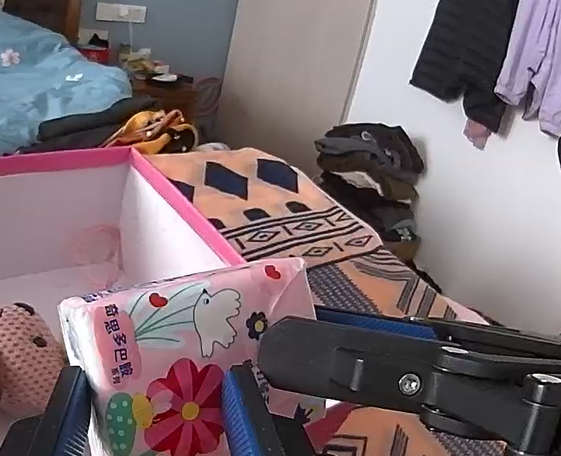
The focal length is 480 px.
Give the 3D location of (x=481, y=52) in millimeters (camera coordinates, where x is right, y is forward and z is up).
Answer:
(637, 1291, 522)

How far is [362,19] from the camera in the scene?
1.759m

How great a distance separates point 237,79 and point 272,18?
15.48 inches

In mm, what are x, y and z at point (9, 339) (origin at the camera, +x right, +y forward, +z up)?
(-135, 207, -56)

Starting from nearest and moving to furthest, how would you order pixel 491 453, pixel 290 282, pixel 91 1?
pixel 290 282
pixel 491 453
pixel 91 1

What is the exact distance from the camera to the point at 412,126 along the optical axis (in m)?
1.684

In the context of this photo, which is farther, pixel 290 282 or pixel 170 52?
pixel 170 52

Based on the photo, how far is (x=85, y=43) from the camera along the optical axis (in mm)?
1925

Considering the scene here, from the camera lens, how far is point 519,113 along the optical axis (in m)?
1.355

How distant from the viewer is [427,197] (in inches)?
65.84

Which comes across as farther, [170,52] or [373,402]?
[170,52]

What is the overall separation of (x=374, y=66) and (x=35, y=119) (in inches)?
50.86

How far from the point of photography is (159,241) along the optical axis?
315 millimetres

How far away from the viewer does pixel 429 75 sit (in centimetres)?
154.3

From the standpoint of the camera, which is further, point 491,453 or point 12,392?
point 491,453

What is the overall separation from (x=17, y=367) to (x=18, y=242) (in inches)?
5.15

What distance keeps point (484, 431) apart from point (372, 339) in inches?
1.39

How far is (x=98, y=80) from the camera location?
115.3 centimetres

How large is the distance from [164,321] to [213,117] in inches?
97.91

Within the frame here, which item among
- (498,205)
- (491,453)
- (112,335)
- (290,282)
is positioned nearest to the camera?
(112,335)

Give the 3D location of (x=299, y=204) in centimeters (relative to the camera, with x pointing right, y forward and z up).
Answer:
(2.4, 57.2, 2.7)

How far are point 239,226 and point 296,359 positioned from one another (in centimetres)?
37.9

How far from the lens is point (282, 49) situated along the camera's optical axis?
2.105 metres
